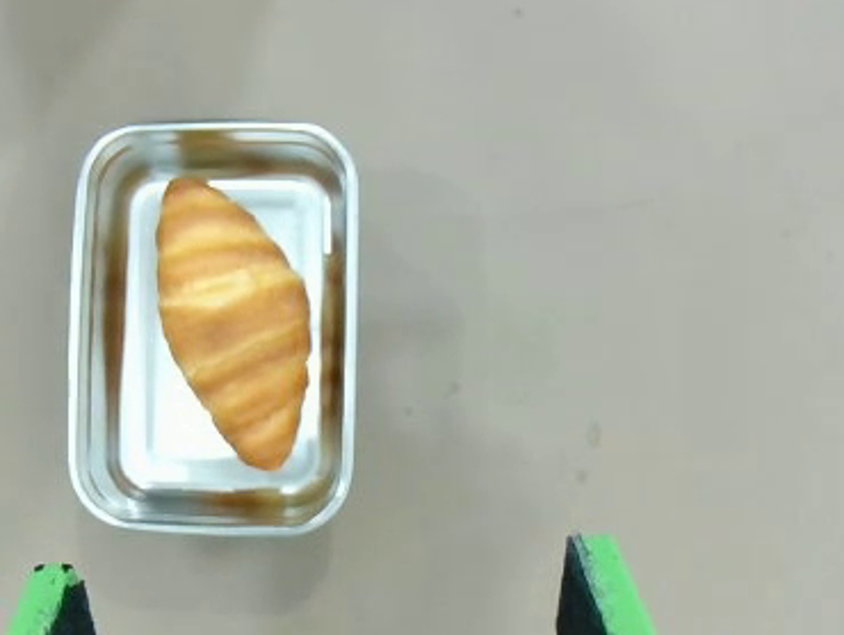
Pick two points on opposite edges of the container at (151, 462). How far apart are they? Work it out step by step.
Real size ~ 19.2 cm
Edges: (209, 533), (215, 124)
Apparent size = sqrt((215 - 209)**2 + (533 - 124)**2) = 409 px
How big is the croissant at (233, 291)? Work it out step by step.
Real size ~ 11.8 cm
Edges: (233, 202), (233, 448)
Apparent size = 448 - 202 = 246 px
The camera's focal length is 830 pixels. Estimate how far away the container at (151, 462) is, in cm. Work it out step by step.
Distance from the camera = focal length * real size / apparent size = 830 * 19.2 / 409 = 39.0 cm
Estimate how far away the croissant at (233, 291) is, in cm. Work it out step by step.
Distance from the camera = focal length * real size / apparent size = 830 * 11.8 / 246 = 39.8 cm
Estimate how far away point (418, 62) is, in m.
0.417
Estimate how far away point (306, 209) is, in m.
0.413
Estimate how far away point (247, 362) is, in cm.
37.7
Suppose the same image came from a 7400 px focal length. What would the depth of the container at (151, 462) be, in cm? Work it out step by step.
Distance from the camera = focal length * real size / apparent size = 7400 * 19.2 / 409 = 347.4 cm
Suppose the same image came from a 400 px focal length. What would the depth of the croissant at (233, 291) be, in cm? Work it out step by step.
Distance from the camera = focal length * real size / apparent size = 400 * 11.8 / 246 = 19.2 cm
